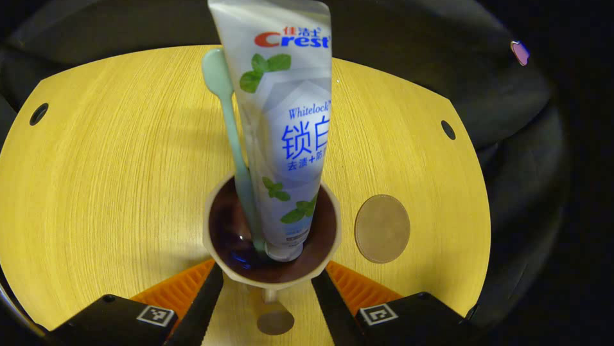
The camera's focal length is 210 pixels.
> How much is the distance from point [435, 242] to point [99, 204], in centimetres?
51.8 cm
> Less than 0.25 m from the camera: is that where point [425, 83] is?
Nope
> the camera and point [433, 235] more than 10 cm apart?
Yep
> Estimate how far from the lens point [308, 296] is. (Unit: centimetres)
20.3 cm
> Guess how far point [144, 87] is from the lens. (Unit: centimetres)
22.2 cm
